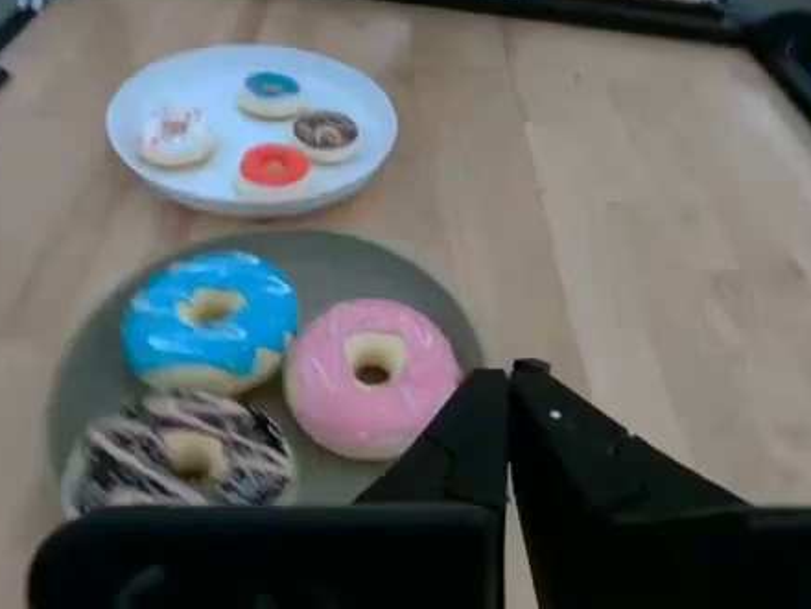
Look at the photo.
To grasp the bright blue donut seen at (216, 357), the gripper must open about 7.9 cm.
Between the grey plate and the bright blue donut seen at (216, 357), the one that lies farther from the camera is the grey plate.
From the viewpoint of this photo, the pink donut seen at (373, 371) is 28.3 cm away.
